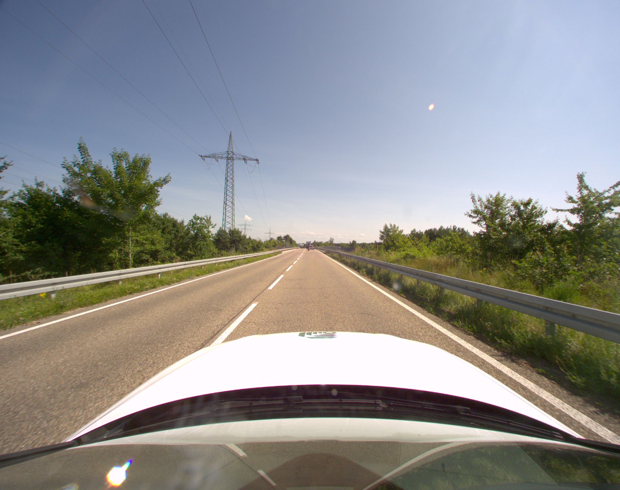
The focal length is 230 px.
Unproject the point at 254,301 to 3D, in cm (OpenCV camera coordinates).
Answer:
(-172, 162, 661)

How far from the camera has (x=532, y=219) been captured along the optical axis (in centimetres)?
1051

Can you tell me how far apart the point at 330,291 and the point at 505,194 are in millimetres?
12150

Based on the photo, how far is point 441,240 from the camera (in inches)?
746

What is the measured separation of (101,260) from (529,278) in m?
24.4

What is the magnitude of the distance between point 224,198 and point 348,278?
6055 cm

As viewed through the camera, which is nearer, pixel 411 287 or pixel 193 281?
pixel 411 287

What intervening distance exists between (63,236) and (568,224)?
27317 millimetres

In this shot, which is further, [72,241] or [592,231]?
[72,241]

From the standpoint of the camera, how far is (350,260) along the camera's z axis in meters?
17.1

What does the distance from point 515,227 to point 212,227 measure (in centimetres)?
2749

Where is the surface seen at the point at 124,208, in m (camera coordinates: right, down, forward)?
(-11.55, -2.12, 14.10)

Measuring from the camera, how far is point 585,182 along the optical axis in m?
9.27

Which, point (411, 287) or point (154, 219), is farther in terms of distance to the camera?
point (154, 219)

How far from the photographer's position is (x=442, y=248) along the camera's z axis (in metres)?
18.5

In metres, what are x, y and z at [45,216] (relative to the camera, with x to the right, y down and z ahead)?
(-15.65, -1.58, 13.50)

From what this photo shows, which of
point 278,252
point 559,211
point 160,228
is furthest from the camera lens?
point 278,252

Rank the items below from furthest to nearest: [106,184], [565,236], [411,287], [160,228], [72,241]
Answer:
[160,228], [72,241], [106,184], [565,236], [411,287]

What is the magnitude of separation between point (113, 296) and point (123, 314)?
1.96 meters

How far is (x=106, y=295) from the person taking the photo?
21.7 feet

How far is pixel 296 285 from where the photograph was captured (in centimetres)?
897

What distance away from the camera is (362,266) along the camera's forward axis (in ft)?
42.4

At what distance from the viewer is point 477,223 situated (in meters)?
14.1
